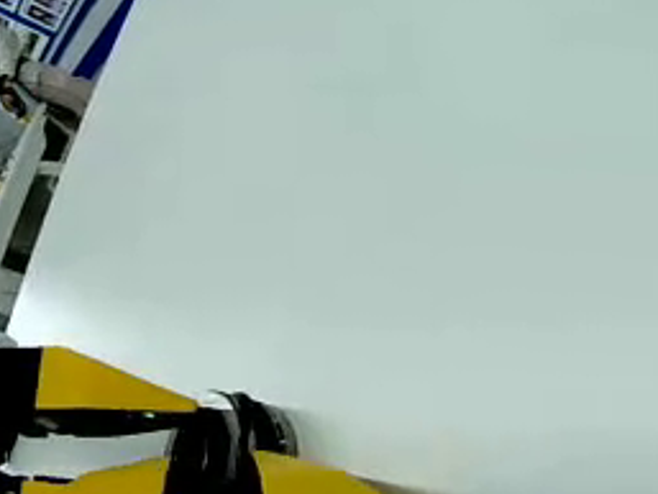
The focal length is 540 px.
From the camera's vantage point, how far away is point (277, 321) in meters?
0.168

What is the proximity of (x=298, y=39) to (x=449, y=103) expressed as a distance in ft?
0.375

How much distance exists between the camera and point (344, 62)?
0.194 metres

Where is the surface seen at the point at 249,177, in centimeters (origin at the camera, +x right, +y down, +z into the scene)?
(-3.2, -2.8, 21.9)

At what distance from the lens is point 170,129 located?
330 mm

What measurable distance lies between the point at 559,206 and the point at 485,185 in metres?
0.022

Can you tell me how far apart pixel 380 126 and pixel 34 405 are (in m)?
0.130

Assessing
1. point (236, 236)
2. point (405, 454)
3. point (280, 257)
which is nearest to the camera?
point (405, 454)

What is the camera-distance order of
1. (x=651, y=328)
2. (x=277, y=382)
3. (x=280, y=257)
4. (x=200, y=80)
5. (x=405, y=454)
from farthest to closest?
1. (x=200, y=80)
2. (x=280, y=257)
3. (x=277, y=382)
4. (x=405, y=454)
5. (x=651, y=328)

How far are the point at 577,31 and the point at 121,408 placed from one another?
0.150 meters

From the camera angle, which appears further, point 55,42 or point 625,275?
point 55,42

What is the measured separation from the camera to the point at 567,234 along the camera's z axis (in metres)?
0.103

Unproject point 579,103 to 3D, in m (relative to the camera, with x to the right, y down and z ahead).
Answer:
(0.057, -0.030, 0.109)

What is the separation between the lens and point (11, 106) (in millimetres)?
1880

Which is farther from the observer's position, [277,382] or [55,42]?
[55,42]

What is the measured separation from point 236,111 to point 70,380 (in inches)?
6.38

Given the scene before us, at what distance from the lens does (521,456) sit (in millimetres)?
92

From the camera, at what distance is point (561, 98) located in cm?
11.4

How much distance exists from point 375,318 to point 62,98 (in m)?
2.297

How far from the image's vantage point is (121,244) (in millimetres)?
323

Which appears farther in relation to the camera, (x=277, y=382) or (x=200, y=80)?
(x=200, y=80)

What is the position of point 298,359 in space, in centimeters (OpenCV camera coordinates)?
(-0.8, 3.2, 15.3)

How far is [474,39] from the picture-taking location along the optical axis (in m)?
0.142
